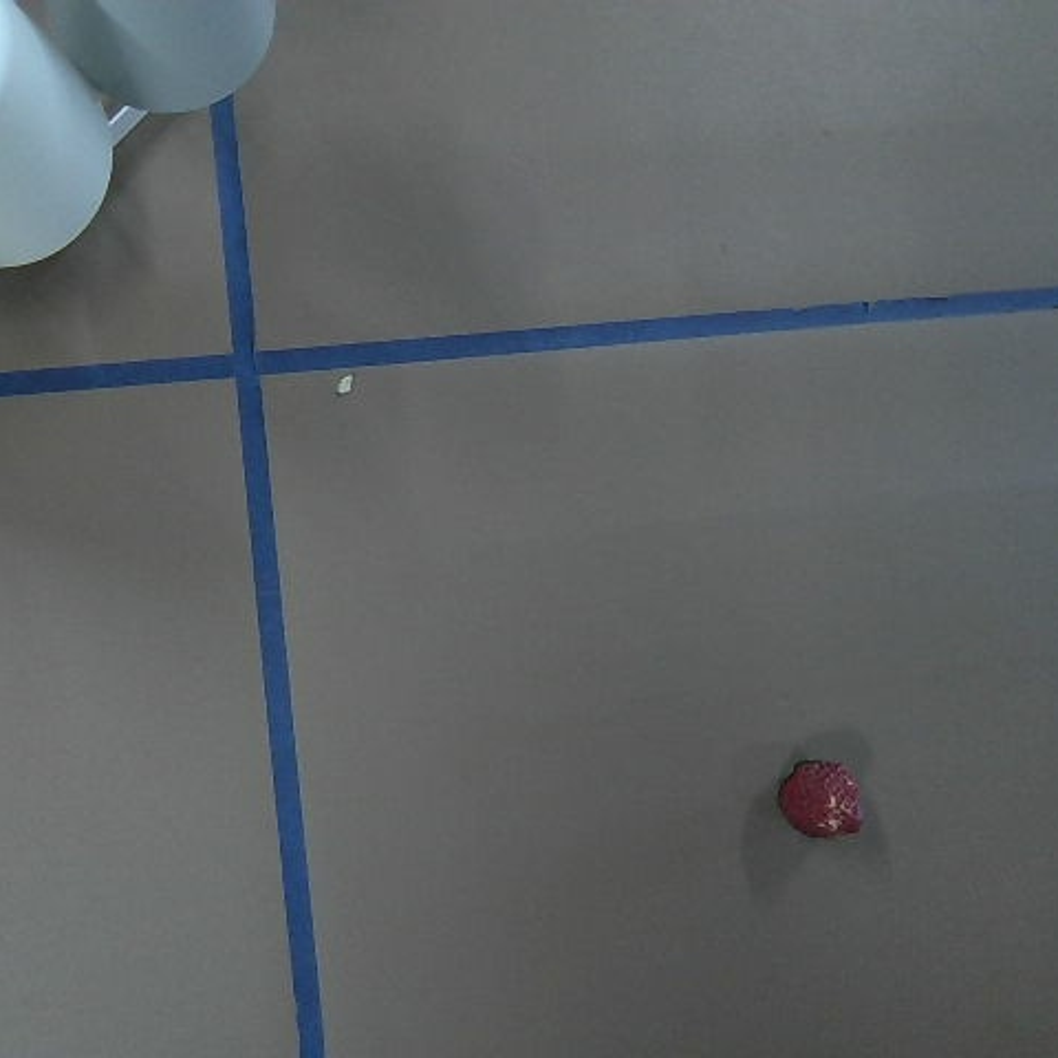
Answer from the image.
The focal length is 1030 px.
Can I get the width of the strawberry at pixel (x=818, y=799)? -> 2.9 cm.
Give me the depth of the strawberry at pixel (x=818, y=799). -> 39.5 cm.
